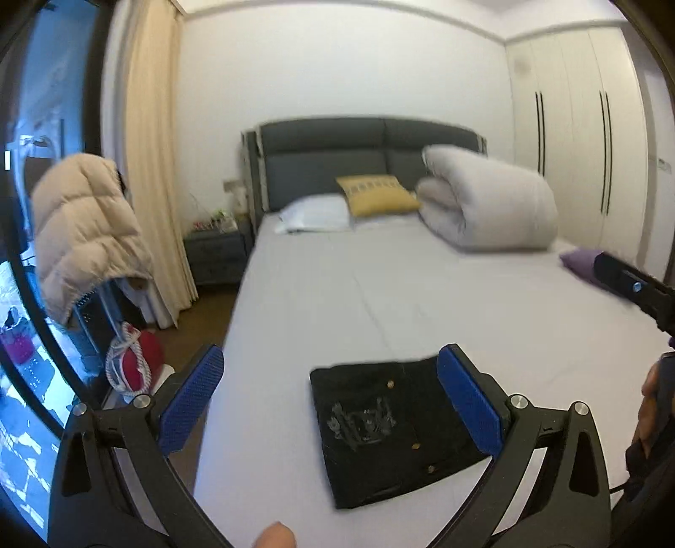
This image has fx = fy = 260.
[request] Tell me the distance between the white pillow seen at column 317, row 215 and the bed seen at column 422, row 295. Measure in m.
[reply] The real-world distance between the white pillow seen at column 317, row 215 and the bed seen at column 422, row 295 is approximately 0.795 m.
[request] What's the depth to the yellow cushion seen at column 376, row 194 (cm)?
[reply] The yellow cushion seen at column 376, row 194 is at a depth of 129.7 cm.
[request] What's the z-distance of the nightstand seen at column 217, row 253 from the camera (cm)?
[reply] The range from the camera to the nightstand seen at column 217, row 253 is 157.0 cm.
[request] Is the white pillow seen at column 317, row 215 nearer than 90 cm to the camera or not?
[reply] No
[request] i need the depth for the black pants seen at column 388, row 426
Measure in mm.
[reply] The black pants seen at column 388, row 426 appears at a camera distance of 343 mm.
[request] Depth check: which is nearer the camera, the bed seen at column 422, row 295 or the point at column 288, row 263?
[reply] Measured from the camera, the closer of the bed seen at column 422, row 295 and the point at column 288, row 263 is the bed seen at column 422, row 295.
